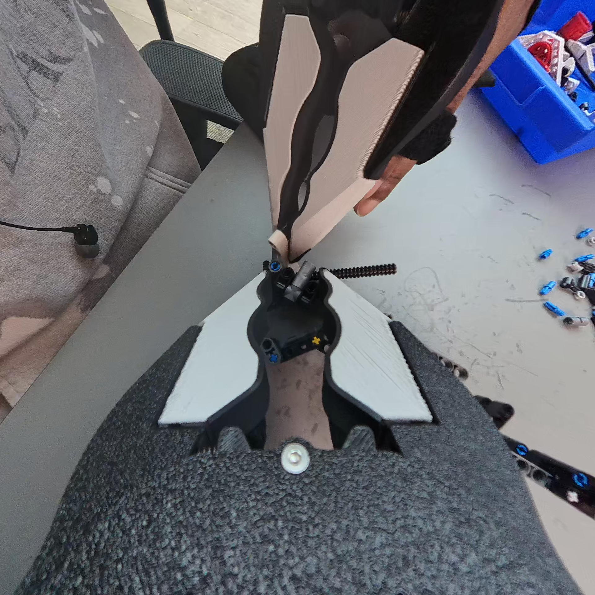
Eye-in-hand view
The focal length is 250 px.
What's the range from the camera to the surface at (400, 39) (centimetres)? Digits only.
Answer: 8.3
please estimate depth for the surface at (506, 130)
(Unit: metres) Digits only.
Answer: 0.293
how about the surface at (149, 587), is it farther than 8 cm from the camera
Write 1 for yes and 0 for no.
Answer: 0
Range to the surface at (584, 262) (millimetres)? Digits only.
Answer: 243
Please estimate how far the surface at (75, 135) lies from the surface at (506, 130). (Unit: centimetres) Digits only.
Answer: 41.8
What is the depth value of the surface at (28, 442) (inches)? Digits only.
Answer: 5.9
